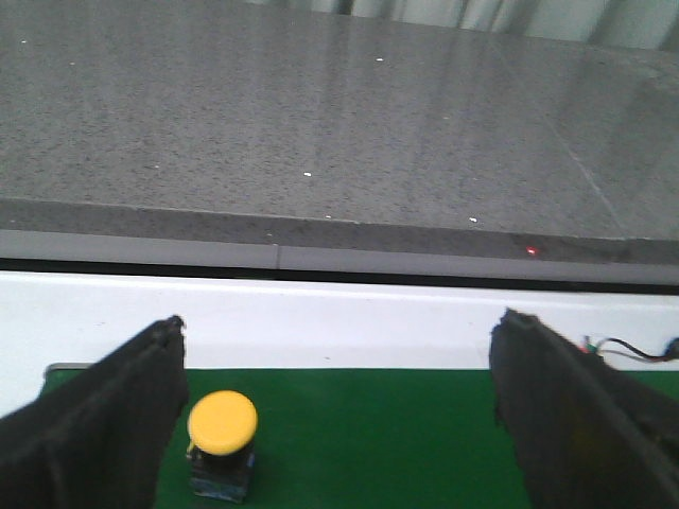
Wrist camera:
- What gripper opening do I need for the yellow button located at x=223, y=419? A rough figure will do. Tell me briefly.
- The yellow button located at x=223, y=419 is roughly 4 cm across.
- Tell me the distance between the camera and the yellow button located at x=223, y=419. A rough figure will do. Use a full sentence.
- From the lens, the yellow button located at x=223, y=419 is about 28 cm away.
